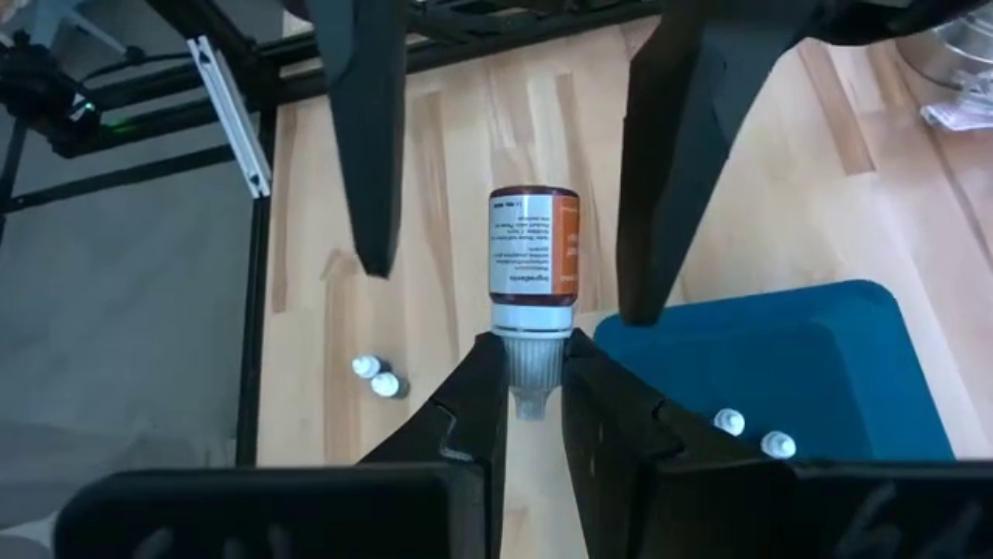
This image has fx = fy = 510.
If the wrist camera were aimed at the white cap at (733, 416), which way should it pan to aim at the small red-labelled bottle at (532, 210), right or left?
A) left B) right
A
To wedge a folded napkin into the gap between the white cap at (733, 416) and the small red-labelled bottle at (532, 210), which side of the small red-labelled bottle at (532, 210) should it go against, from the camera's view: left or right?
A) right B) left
A
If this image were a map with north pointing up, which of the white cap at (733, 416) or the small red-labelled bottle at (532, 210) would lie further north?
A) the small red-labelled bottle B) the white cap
A
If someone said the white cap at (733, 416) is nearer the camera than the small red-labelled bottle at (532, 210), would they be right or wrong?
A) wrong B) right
A
